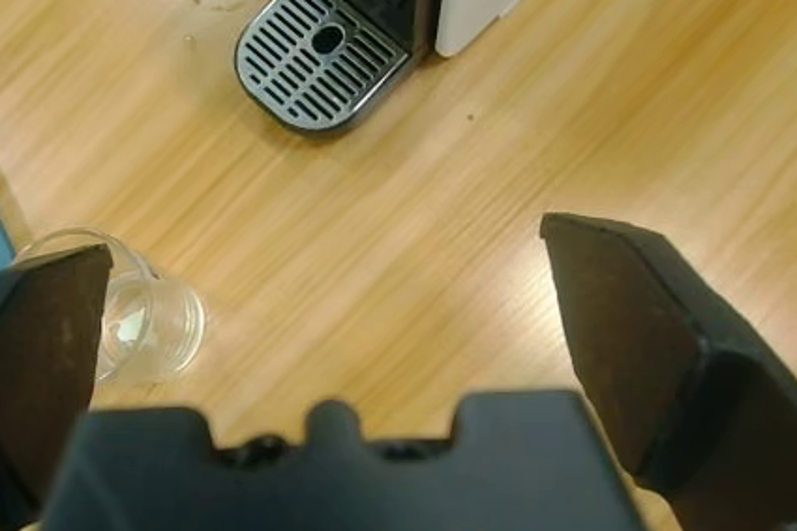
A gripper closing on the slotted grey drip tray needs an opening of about 8.4 cm.
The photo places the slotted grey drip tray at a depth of 31.4 cm.
